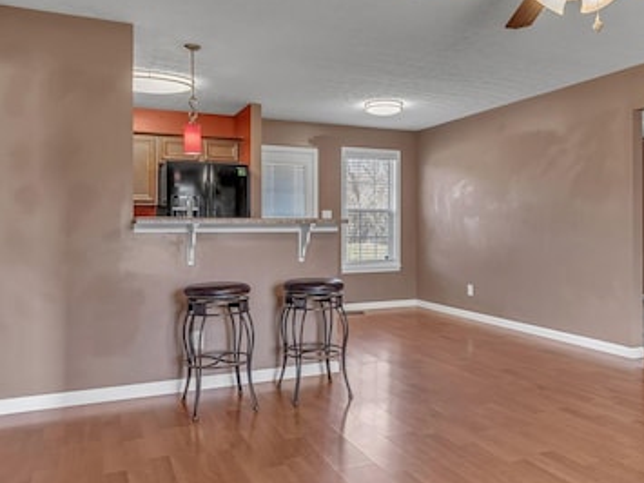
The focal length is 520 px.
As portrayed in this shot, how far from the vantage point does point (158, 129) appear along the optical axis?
580 centimetres

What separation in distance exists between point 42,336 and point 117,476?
1252 mm

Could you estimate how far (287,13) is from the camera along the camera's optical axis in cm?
319

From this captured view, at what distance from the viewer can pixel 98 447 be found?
271cm

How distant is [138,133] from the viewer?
18.6 feet

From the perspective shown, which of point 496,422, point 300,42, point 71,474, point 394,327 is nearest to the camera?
point 71,474

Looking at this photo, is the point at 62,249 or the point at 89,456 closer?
the point at 89,456

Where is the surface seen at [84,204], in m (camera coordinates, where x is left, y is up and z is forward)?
(1.49, 0.24, 3.30)

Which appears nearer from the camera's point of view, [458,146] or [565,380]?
[565,380]

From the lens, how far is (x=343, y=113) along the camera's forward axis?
6.11 metres

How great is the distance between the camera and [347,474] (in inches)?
94.2

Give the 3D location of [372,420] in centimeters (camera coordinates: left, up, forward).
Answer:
(-30, -103, 306)

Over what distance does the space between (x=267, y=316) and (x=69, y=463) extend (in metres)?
1.58

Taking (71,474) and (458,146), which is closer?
(71,474)

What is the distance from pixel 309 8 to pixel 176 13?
0.84 metres

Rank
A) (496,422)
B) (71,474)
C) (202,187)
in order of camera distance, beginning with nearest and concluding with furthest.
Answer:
(71,474) < (496,422) < (202,187)

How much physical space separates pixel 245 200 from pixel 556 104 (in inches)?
126

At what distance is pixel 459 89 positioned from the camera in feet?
16.4

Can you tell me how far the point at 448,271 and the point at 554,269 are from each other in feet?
5.49

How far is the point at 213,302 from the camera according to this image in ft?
10.6

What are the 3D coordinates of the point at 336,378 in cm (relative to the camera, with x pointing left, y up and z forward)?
(-11, -101, 389)

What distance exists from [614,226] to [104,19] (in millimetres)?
4331

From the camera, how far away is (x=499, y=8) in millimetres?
3037
